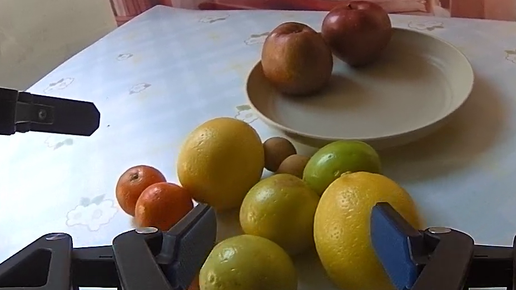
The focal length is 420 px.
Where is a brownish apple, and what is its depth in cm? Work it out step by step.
Pixel: (297, 59)
Opposite edges: (296, 23), (296, 95)
Size in the image = 95 - 23 = 72 px
Actual size: about 6.4 cm
Distance from the camera = focal length * actual size / size in the image = 420 * 6.4 / 72 = 37.3 cm
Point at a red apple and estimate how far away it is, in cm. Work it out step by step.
Pixel: (356, 29)
Opposite edges: (342, 6), (377, 58)
Size in the image = sqrt((377 - 342)^2 + (58 - 6)^2) = 63 px
Actual size: about 5.8 cm
Distance from the camera = focal length * actual size / size in the image = 420 * 5.8 / 63 = 38.7 cm
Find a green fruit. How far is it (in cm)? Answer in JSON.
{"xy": [334, 160], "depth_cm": 23.3}
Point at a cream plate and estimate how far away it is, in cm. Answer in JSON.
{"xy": [393, 102], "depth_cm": 34.0}
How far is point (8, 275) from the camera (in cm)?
6.3
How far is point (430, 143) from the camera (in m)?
0.296
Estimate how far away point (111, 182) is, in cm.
31.0
